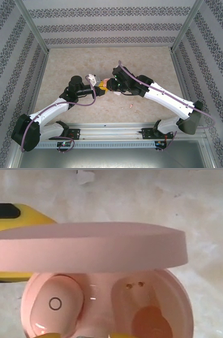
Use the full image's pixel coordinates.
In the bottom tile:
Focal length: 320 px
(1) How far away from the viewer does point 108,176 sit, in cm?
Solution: 37.0cm
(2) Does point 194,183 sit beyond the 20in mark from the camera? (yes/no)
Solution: no
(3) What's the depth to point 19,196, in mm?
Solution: 432mm
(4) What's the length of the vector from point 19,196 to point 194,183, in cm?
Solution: 23.6cm
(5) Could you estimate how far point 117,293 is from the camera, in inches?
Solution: 4.1in
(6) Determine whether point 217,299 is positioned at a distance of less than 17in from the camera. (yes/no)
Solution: yes
